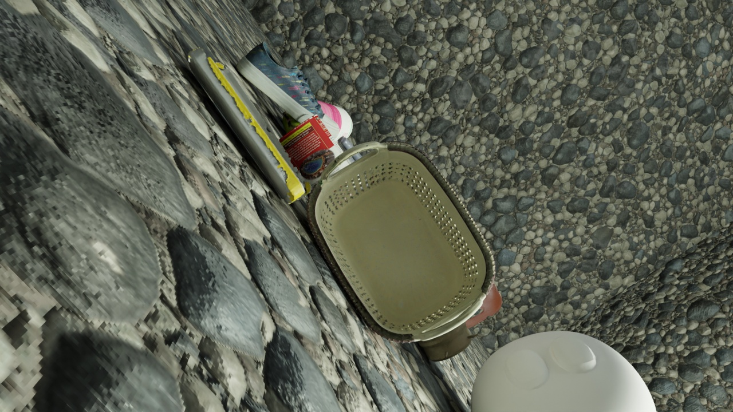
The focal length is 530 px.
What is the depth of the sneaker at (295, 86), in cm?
102.3
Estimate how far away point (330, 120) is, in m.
1.132
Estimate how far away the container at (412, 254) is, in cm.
69.7
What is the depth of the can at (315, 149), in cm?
85.1
